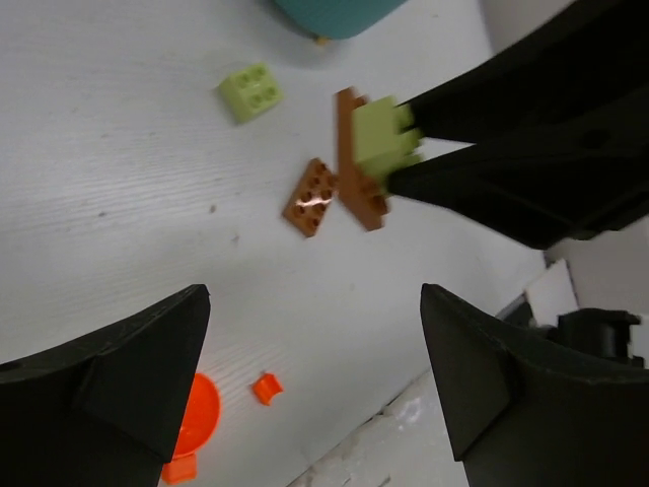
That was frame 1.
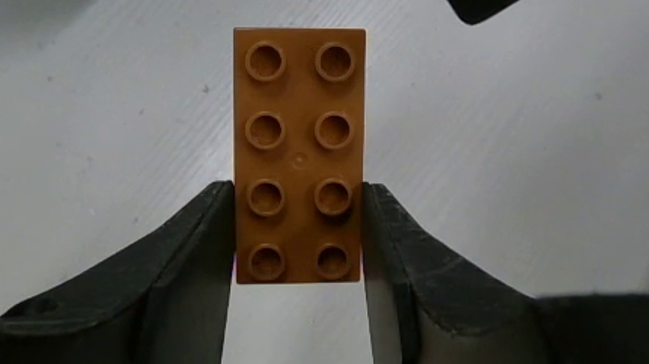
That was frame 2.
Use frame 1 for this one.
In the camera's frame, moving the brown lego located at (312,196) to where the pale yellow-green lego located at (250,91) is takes 44 millimetres to the left, 74 millimetres up and 35 millimetres back.
